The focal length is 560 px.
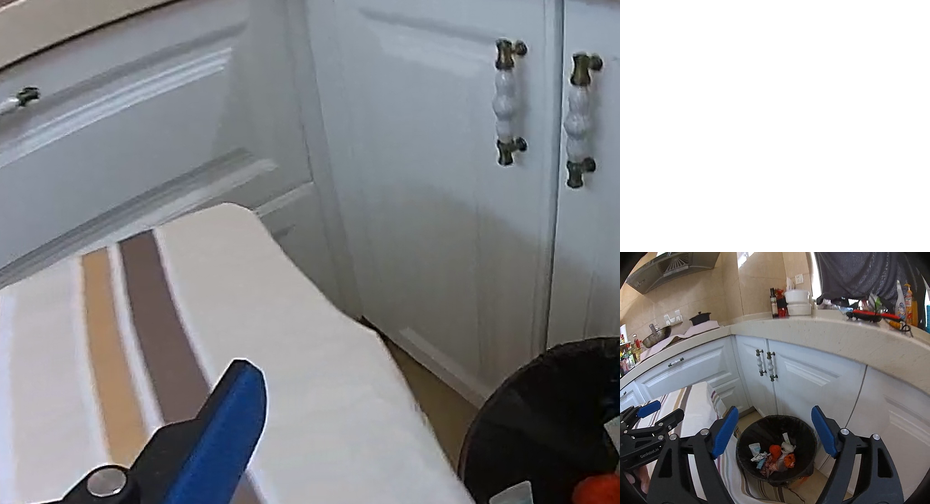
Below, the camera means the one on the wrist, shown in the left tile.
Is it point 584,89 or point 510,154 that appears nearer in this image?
point 584,89

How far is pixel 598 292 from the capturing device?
486 millimetres

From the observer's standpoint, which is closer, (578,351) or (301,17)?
(578,351)

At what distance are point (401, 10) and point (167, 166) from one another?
1.143 feet

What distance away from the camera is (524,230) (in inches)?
21.00

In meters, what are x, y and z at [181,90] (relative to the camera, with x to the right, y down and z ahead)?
(-0.166, -0.194, 0.660)

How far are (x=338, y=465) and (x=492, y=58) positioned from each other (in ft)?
1.27

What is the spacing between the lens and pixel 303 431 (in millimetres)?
237

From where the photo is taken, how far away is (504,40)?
1.354ft

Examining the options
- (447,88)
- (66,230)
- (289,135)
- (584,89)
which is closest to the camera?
(584,89)

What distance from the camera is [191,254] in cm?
37.1

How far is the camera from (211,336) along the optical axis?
0.30 metres

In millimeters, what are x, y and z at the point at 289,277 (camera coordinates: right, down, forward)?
(-12, 15, 331)

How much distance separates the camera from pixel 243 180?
0.77 meters

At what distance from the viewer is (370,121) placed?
2.254 feet

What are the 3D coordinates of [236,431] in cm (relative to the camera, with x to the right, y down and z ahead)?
(-1.5, 3.5, 10.4)

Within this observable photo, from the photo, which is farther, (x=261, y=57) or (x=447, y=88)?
(x=261, y=57)

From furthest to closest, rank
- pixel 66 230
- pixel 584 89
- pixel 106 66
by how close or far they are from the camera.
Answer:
pixel 66 230 → pixel 106 66 → pixel 584 89

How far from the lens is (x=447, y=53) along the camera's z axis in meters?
0.51

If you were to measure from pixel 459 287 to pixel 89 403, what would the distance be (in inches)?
20.54

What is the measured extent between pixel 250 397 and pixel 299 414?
5.48 inches

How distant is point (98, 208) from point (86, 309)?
35.4 centimetres

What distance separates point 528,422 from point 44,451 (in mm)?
378
